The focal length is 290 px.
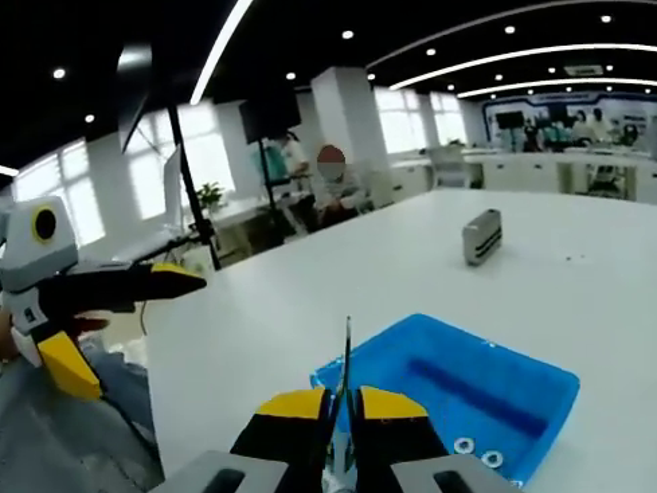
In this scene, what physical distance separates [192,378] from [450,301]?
0.34 m

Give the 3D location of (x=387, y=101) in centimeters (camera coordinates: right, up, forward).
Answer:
(113.0, 284.4, 494.5)

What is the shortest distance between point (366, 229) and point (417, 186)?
2.72m

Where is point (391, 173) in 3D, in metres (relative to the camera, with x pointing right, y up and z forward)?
(0.849, 0.985, 3.688)

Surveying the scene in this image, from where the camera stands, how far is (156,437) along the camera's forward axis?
0.654ft

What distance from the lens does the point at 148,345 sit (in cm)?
38.5

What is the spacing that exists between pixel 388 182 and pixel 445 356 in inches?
149.47

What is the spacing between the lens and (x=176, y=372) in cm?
30.8

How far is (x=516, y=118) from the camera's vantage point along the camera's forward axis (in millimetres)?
3930

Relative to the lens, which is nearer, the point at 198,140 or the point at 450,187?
the point at 450,187

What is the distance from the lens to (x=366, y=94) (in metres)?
3.93

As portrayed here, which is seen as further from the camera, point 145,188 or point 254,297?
point 145,188

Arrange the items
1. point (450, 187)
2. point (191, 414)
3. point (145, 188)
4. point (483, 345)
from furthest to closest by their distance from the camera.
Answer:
point (145, 188), point (450, 187), point (191, 414), point (483, 345)

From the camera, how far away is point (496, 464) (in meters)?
0.12

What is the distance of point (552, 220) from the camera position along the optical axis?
0.52 m

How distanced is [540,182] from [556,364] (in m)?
2.44

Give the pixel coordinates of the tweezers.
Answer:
(347, 348)

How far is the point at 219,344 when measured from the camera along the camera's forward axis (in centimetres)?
36.3
